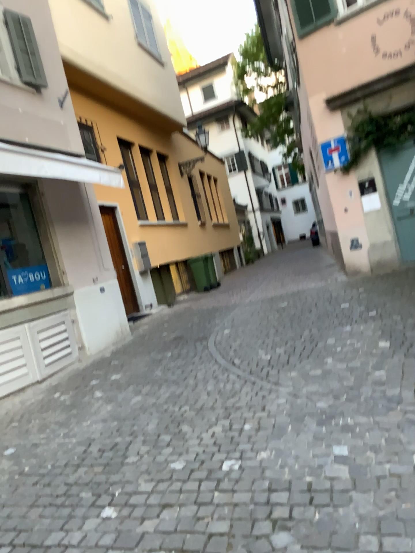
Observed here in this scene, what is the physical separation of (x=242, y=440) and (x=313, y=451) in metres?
0.51

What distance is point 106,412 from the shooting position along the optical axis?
13.0ft

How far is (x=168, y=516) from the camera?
227cm

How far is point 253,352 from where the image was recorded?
189 inches

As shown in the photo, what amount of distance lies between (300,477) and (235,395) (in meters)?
1.43

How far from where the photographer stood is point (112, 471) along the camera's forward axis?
293 centimetres

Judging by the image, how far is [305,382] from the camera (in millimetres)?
3816

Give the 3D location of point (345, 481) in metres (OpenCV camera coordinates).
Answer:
(0.72, 1.09, 2.35)

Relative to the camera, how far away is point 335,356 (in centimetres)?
419

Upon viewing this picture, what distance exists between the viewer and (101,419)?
383 centimetres

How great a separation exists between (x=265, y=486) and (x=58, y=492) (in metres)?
1.28

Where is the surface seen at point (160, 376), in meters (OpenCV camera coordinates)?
(-0.47, 1.06, 4.61)

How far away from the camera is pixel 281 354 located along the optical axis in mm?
4605

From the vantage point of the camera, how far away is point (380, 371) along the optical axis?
3.57 metres

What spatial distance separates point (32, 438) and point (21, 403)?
113 centimetres

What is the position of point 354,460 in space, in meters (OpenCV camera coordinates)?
(0.82, 1.05, 2.52)
